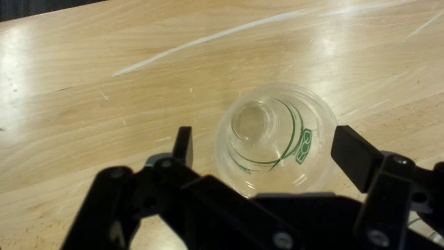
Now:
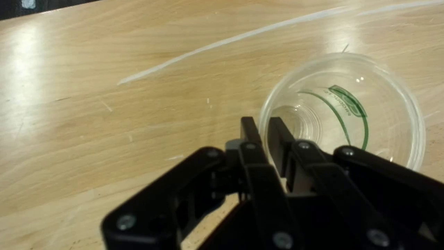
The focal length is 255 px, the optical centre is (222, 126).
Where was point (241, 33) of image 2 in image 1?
[218, 31]
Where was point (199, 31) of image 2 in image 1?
[182, 30]
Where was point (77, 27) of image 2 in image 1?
[75, 26]
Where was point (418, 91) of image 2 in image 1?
[370, 82]
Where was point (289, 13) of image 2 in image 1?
[260, 14]
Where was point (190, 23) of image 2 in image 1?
[174, 23]
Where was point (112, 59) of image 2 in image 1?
[107, 55]
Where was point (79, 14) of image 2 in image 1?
[77, 15]
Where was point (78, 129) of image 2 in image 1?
[79, 115]
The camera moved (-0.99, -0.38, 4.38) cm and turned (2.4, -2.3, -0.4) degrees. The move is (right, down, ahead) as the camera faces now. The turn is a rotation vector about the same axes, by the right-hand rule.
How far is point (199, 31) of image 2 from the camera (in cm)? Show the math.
Same point in image 1: (182, 30)
Lens distortion: small
With the camera's turn undone = (182, 30) rotated by (-2.4, 2.3, 0.4) degrees = (194, 42)
Parallax in y = 42 - 31 = 11 px
Pixels from centre = 42 - 126 = -84 px
Depth = (focal length * move down - pixels from centre * move ahead) / parallax = (255 * (-0.38) - (-84) * 4.38) / 11 = (-96.9 - (-367.92)) / 11 = 271.02 / 11 = 24.6 cm
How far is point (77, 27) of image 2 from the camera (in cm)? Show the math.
Same point in image 1: (75, 26)
Lens distortion: small
With the camera's turn undone = (75, 26) rotated by (-2.4, 2.3, 0.4) degrees = (91, 39)
Parallax in x = 91 - 77 = 14 px
Pixels from centre = 91 - 222 = -131 px
Depth = (focal length * move right - pixels from centre * move ahead) / parallax = (255 * (-0.99) - (-131) * 4.38) / 14 = (-252.45 - (-573.78)) / 14 = 321.33 / 14 = 23.0 cm
